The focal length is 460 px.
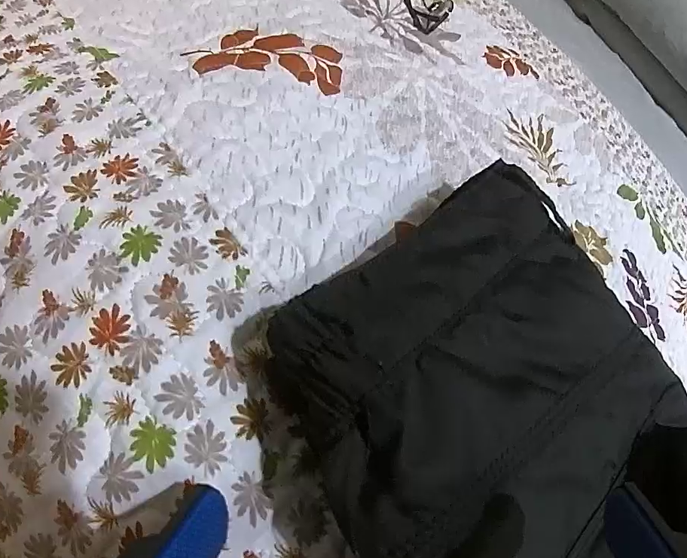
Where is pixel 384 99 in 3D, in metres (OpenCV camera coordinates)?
(0.020, -0.104, 0.251)

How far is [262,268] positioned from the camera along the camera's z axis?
0.16 meters

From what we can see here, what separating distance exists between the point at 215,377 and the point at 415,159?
0.16 m

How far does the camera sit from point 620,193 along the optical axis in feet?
1.34

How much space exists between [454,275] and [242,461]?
9.1 cm

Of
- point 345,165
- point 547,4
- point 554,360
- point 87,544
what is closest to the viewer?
point 87,544

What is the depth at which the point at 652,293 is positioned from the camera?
341 mm

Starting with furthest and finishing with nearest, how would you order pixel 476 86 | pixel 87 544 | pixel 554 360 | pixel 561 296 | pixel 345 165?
pixel 476 86 > pixel 345 165 > pixel 561 296 > pixel 554 360 > pixel 87 544

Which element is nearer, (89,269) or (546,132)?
(89,269)

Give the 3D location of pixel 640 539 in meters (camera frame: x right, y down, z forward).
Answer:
(0.061, 0.053, 0.070)

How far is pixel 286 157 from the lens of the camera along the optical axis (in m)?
0.19

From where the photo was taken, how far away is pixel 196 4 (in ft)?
0.75

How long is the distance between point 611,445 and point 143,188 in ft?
0.63

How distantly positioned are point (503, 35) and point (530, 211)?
415 millimetres

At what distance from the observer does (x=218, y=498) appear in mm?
102

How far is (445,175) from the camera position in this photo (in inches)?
9.66

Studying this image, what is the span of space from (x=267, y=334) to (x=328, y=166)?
0.325 ft

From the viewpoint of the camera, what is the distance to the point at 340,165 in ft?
0.67

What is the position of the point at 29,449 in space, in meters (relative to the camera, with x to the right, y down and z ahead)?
(-0.094, 0.043, 0.105)

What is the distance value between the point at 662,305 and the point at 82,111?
1.456 feet

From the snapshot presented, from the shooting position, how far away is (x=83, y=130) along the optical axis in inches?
6.08

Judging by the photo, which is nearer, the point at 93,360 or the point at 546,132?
the point at 93,360
